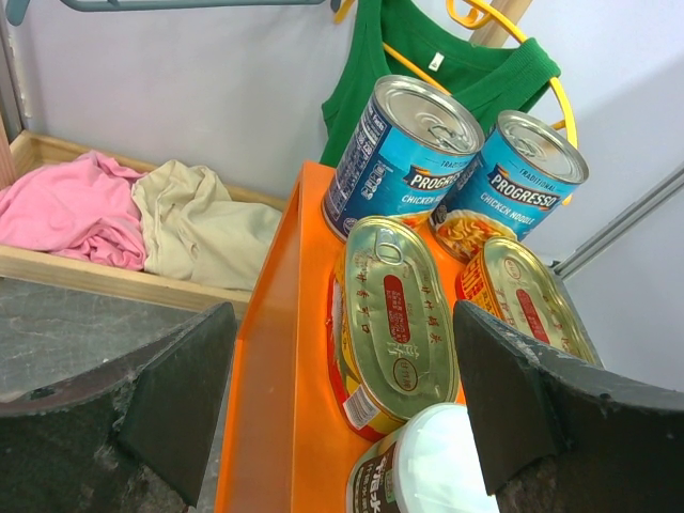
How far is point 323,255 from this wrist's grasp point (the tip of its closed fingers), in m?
0.165

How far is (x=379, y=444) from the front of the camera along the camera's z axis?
8.22 inches

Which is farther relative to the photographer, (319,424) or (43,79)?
(43,79)

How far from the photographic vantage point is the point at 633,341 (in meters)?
0.897

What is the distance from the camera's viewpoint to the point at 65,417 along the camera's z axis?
60mm

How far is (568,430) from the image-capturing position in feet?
0.233

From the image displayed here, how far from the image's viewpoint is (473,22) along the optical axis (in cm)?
40.8

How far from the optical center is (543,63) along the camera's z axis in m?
0.354

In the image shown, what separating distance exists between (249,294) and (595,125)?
0.677 m

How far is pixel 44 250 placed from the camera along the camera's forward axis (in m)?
0.546

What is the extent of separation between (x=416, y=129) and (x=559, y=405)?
0.723 feet

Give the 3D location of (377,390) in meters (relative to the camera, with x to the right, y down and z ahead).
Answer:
(0.015, 0.069, 0.213)

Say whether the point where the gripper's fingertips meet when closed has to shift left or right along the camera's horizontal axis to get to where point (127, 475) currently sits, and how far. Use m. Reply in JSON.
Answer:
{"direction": "left", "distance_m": 0.038}

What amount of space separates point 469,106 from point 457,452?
33.8cm

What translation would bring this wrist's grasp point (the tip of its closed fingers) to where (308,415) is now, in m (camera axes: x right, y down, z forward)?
(-0.020, 0.071, 0.085)

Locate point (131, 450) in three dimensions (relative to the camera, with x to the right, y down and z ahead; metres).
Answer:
(-0.041, 0.037, 0.078)

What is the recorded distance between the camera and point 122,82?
60.6 cm

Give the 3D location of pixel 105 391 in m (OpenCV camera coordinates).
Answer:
(-0.044, 0.025, 0.074)

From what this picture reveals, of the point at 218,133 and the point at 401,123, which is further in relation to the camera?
the point at 218,133

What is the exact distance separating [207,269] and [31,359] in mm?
235

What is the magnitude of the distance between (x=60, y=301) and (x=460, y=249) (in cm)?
52.8

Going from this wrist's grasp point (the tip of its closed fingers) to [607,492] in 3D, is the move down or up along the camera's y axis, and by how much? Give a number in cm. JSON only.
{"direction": "down", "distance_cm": 1.8}

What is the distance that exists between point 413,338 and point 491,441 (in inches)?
5.44

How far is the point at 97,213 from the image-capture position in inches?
23.24

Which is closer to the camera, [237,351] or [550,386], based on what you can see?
[550,386]

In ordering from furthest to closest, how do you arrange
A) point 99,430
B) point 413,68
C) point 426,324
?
point 413,68
point 426,324
point 99,430

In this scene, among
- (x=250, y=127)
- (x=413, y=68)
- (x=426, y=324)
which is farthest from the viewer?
(x=250, y=127)
